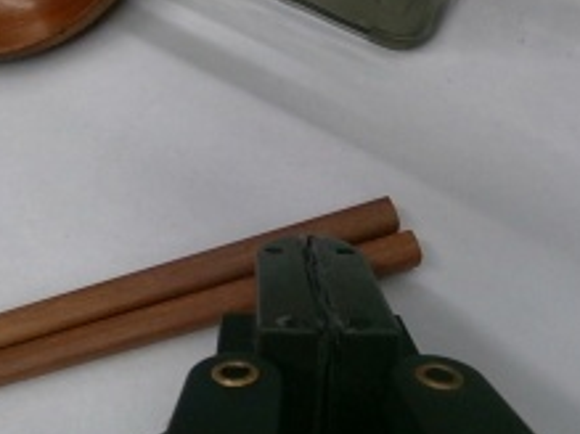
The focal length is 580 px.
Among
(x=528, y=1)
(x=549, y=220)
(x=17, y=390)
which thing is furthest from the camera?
(x=528, y=1)

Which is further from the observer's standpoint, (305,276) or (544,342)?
(544,342)

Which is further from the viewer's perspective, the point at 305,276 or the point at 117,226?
the point at 117,226

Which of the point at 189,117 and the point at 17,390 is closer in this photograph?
the point at 17,390

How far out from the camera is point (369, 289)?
81mm

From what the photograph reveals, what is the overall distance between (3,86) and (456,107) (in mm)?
114

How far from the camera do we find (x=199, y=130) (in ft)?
0.451

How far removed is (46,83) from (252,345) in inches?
3.93

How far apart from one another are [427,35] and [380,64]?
14mm

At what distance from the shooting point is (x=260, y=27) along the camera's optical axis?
0.508 feet

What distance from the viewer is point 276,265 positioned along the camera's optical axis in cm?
8.8

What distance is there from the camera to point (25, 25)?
0.466 ft

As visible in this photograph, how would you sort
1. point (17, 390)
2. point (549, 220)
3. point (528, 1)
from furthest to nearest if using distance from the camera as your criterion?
point (528, 1), point (549, 220), point (17, 390)

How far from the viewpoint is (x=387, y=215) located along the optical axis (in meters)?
0.128

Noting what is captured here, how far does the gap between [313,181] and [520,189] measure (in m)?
0.047

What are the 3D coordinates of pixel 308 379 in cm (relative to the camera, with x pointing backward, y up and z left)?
(-7.2, -2.0, -0.2)

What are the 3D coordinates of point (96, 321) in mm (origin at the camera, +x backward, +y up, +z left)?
(-116, -22, 40)

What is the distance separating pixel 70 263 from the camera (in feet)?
0.397

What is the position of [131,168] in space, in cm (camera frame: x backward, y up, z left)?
(-13.1, 1.1, 3.7)

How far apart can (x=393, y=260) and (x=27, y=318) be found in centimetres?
7.8

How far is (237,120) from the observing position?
0.140 m

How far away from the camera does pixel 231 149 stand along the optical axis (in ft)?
0.445

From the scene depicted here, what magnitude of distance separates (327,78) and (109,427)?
0.318 ft
